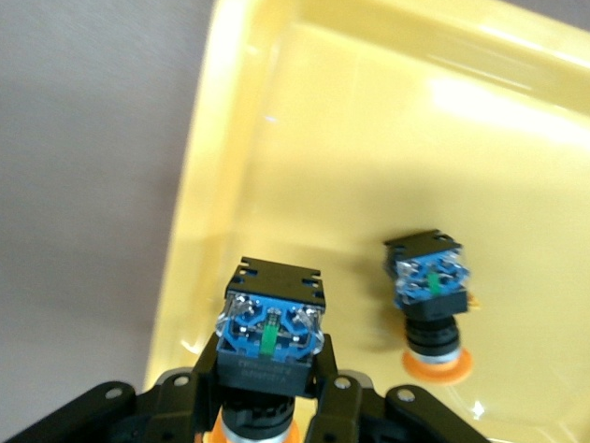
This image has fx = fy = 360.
<question>Find the real distance, not the image one, between the yellow button seen at (269,335) and the yellow tray seen at (241,137). Measure in cm.</question>
<answer>Somewhere around 9.6 cm.</answer>
<question>What's the range from the camera to point (570,305)? Measure in cm.</question>
<answer>22.0 cm, roughly.</answer>
<question>Seen from the camera, which is farther off, the yellow button seen at (269,335) or point (264,207)?</question>
<answer>Point (264,207), I'd say.</answer>
<question>depth from camera for the yellow tray seen at (241,137)
Measure in cm.</question>
<answer>17.6 cm.</answer>
<question>Point (245,201) is how far from the camera? Measure in cm.</question>
<answer>19.2 cm, roughly.</answer>
<question>Please report the distance between the lens and point (568,85). Measure in cm.</question>
<answer>Its depth is about 16.7 cm.</answer>
<question>depth of point (124,395)
Measure in cm.</question>
<answer>10.8 cm or so.</answer>
<question>From the camera's point of view, is point (342,313) more than 43 cm away?</question>
<answer>Nope.</answer>
